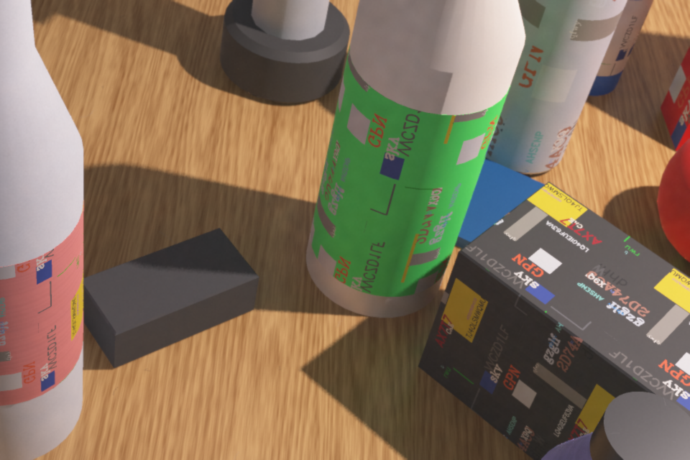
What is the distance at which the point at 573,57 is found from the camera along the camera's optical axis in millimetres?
546

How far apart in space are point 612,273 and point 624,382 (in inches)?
2.05

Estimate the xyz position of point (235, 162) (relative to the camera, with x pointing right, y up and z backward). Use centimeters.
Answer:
(-5.6, 3.5, -57.5)

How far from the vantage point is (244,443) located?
45.8 cm

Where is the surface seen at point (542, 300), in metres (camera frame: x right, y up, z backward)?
(0.077, -0.027, -0.435)

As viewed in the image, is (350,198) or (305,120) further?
(305,120)

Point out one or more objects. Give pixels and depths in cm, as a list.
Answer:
- box (167, 296): 47.4 cm

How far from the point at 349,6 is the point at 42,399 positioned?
36.2 cm

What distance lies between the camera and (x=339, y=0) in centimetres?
69.3

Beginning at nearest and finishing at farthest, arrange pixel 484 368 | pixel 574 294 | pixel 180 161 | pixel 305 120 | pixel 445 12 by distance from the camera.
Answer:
pixel 445 12, pixel 574 294, pixel 484 368, pixel 180 161, pixel 305 120

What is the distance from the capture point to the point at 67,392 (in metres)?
0.43

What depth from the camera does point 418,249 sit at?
0.49m

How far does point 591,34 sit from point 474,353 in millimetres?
173

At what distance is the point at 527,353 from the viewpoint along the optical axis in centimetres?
44.7

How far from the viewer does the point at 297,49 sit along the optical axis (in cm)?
59.2

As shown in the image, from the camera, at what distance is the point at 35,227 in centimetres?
34.8

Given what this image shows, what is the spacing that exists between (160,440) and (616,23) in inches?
11.57

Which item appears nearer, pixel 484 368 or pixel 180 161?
pixel 484 368
